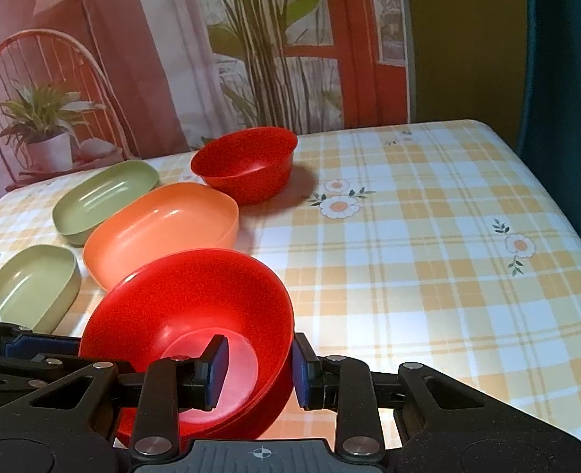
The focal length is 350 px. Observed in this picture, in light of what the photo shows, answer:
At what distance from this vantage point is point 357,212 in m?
0.338

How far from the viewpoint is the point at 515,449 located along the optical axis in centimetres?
4.8

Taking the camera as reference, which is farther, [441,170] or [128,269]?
[441,170]

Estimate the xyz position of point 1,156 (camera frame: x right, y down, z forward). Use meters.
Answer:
(-0.728, -0.221, 0.661)

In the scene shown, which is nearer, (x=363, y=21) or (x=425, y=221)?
(x=425, y=221)

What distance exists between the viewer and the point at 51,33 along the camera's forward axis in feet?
1.516

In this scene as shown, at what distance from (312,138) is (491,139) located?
0.258m

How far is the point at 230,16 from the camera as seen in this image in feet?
1.509

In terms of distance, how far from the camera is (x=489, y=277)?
0.822 ft

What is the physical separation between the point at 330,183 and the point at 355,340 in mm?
201

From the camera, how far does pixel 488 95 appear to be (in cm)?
52.8

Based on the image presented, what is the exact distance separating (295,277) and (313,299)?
2.8 cm

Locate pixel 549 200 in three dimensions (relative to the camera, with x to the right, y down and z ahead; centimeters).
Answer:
(28.6, -4.4, 31.0)

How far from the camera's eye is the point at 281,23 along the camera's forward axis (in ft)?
1.508

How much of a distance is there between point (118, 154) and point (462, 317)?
2.218ft

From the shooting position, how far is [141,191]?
1.427ft

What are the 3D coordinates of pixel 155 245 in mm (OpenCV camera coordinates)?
(-137, 8, 342)

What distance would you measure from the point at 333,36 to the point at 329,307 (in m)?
0.409

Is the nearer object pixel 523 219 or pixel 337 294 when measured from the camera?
pixel 337 294

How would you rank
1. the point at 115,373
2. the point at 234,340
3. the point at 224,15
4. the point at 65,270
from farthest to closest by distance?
the point at 224,15
the point at 65,270
the point at 234,340
the point at 115,373

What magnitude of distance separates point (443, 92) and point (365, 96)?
0.449ft

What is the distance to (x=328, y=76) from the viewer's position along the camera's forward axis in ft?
1.652

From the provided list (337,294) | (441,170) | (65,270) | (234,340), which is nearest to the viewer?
(234,340)
